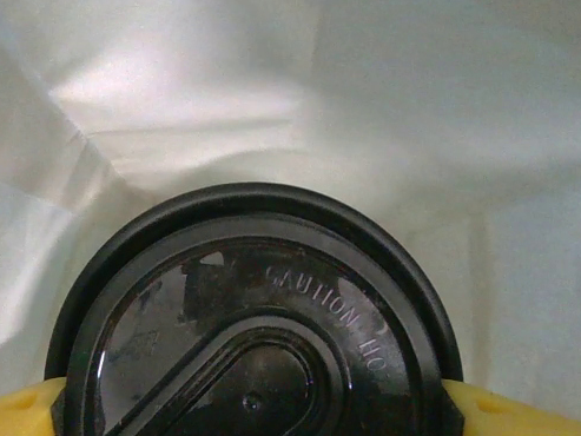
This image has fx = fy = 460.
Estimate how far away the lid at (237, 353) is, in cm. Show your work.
True size ≈ 8.4 cm
Endpoints: (50, 353), (457, 353)
Apparent size = 457 − 50 = 407 px
Depth = focal length × true size / apparent size = 460 × 8.4 / 407 = 9.5 cm
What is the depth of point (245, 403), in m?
0.09
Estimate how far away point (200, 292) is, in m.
0.09
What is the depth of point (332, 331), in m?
0.09
